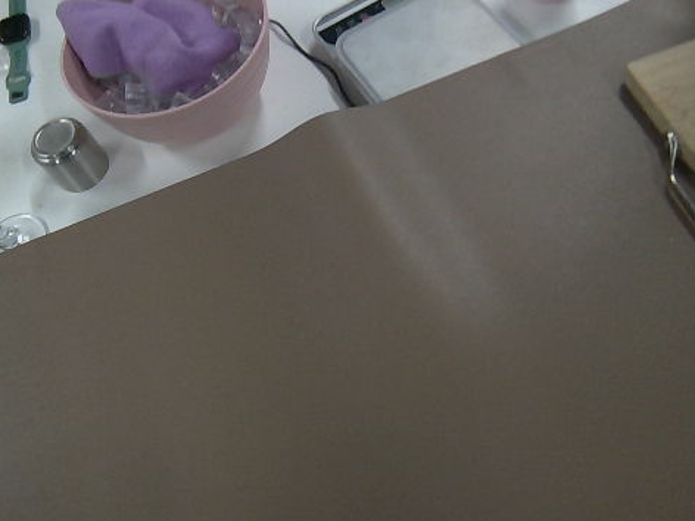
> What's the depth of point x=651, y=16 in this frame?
0.516 m
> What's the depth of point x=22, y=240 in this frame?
0.637 m
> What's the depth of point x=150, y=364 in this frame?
0.455 m
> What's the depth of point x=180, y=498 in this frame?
0.411 m
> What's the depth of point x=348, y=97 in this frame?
0.667 m
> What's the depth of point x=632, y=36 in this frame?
0.513 m
